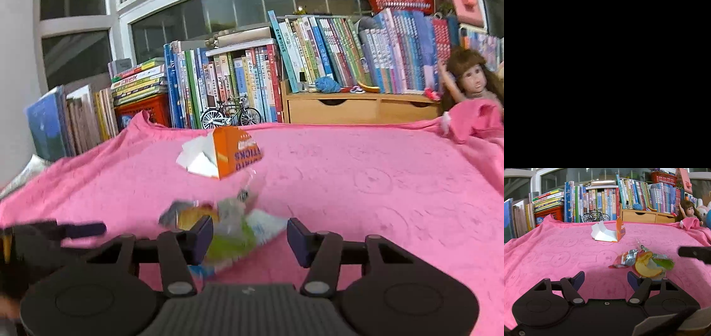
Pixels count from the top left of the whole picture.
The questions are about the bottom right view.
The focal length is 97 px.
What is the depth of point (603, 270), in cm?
21.5
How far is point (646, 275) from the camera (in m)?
0.18
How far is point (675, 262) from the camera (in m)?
0.23
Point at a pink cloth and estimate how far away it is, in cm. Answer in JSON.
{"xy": [555, 252], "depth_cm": 28.4}
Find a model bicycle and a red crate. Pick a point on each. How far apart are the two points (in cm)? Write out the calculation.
Model bicycle: at (596, 217), depth ≈ 59.0 cm
Red crate: at (550, 214), depth ≈ 49.1 cm
Difference across the image ≈ 27.5 cm
Depth difference = 59.0 − 49.1 = 9.9 cm
Total distance = √(difference across the image² + depth difference²) = √(27.5² + 9.9²) = 29.2 cm
